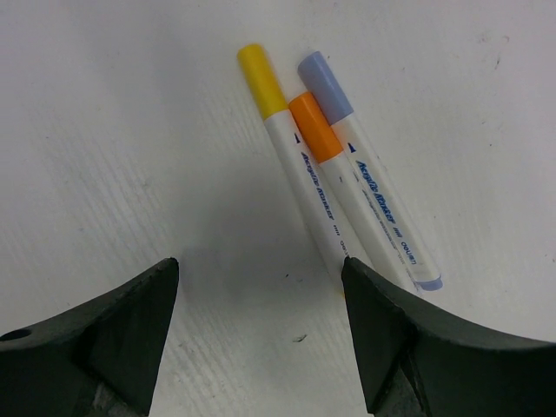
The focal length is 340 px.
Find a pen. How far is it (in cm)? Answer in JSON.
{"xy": [314, 69], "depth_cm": 14.7}
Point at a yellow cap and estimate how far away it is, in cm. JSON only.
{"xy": [269, 97], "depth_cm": 14.6}
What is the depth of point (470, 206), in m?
0.17
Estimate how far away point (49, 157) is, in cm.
14.9
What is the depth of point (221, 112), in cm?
15.2
